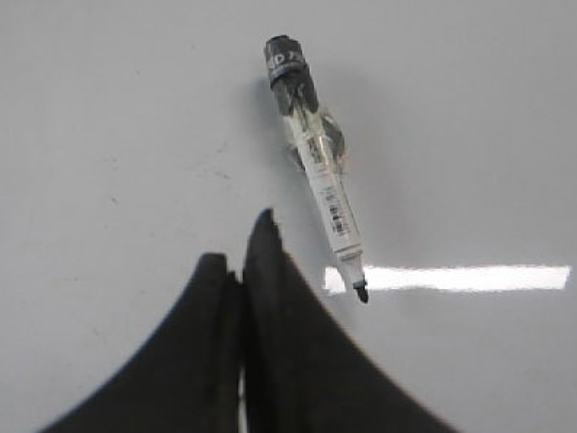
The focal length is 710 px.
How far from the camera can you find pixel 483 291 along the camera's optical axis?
14.36 inches

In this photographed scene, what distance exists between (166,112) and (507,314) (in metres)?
0.200

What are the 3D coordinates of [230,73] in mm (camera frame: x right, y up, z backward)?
(-31, 77, -378)

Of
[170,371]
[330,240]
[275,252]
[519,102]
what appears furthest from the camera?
[519,102]

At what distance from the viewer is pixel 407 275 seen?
366 mm

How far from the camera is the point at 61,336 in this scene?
0.359m

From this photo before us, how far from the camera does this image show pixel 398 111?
377 millimetres

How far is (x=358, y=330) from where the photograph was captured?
0.362 m

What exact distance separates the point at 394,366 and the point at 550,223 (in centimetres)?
10.6

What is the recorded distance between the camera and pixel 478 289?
1.197ft

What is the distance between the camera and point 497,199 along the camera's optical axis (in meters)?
0.371

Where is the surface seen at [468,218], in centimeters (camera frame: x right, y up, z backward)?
(9.1, -0.1, -37.0)

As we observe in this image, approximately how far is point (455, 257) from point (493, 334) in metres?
0.040

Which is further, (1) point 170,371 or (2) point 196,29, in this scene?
(2) point 196,29

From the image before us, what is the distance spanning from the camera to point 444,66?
14.96 inches

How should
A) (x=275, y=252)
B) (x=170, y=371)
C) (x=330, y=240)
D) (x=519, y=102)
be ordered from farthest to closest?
(x=519, y=102), (x=330, y=240), (x=275, y=252), (x=170, y=371)

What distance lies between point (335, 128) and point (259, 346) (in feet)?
0.891

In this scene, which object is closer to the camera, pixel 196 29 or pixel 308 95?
pixel 308 95

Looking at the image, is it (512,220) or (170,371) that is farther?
(512,220)

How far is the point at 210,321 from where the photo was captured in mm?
98

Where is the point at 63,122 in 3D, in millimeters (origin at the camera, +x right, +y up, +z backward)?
(-120, 50, -372)

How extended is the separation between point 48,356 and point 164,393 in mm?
303

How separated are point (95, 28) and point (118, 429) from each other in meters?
0.346
